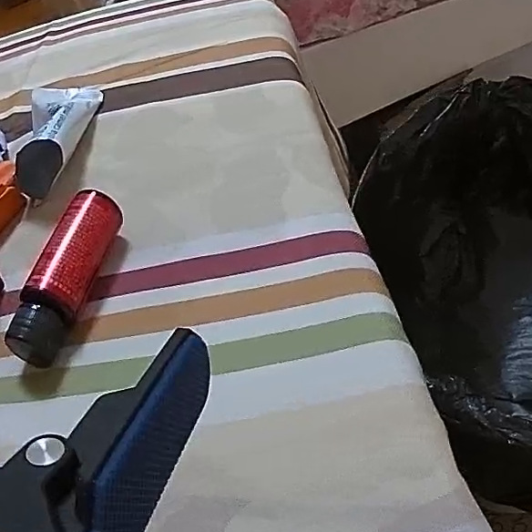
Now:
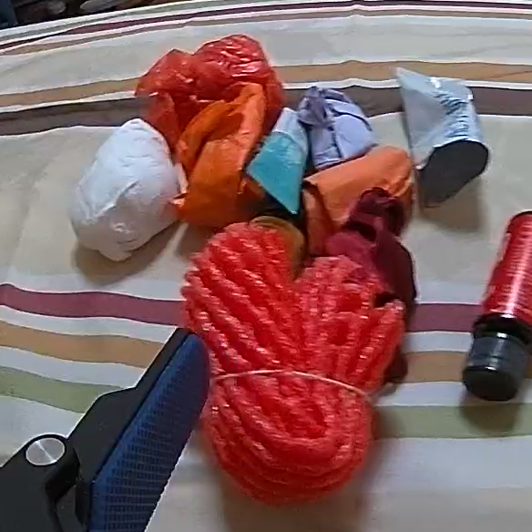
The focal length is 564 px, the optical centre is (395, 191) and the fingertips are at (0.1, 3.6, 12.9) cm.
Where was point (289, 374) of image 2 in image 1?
out of view
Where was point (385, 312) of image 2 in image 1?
out of view
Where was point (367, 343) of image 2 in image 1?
out of view
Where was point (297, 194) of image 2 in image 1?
out of view
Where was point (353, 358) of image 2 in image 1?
out of view
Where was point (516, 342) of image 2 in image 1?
[45, 312]
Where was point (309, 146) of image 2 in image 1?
out of view
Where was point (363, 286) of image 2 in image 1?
out of view
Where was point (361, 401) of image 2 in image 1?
out of view
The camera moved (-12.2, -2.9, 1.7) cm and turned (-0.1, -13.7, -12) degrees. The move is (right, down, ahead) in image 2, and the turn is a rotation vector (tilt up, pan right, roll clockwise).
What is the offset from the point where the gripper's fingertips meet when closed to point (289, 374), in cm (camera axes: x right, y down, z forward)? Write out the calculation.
In image 1: out of view, so can't triangulate
Depth by eye ≈ 12.8 cm
Right of the camera ≈ -2.5 cm
Down from the camera ≈ 4.4 cm
From the fingertips = (right, down, depth) - fingertips = (-2.5, 4.4, 12.8) - (0.1, 3.6, 12.9) = (-2.6, 0.8, -0.1) cm
Between the fingers? maybe
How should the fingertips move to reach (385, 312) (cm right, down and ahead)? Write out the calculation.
In image 1: out of view, so can't triangulate
Depth by eye ≈ 15.1 cm
Right of the camera = (x - centre x) * depth / focal length = (385 - 395) * 15.1 / 564 = -0.3 cm
Down from the camera = (y - centre y) * depth / focal length = (312 - 191) * 15.1 / 564 = 3.2 cm
From the fingertips = (right, down, depth) - fingertips = (-0.3, 3.2, 15.1) - (0.1, 3.6, 12.9) = (-0.4, -0.4, 2.2) cm
Between the fingers? no
